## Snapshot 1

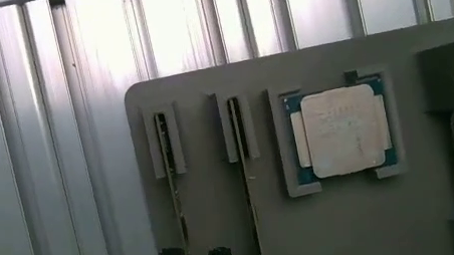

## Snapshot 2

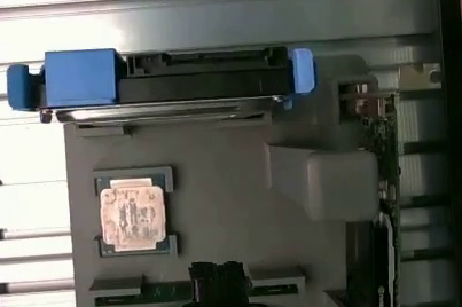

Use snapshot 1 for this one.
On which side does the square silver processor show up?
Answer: Right.
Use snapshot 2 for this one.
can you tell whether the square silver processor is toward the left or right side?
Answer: Left.
